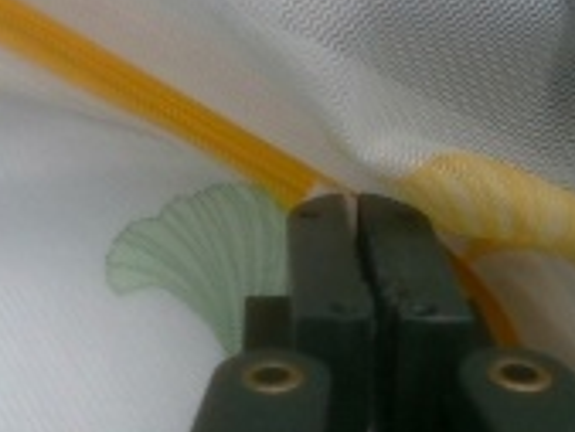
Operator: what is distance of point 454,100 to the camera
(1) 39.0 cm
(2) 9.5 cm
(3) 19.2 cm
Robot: (2)
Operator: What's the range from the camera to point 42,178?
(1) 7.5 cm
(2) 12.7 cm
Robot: (2)
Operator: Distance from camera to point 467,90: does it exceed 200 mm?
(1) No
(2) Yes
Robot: (1)
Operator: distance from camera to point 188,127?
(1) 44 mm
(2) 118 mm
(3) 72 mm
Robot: (2)
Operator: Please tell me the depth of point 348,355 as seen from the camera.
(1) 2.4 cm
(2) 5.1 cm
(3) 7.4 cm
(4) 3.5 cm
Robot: (3)
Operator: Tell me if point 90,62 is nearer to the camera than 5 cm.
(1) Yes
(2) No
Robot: (2)
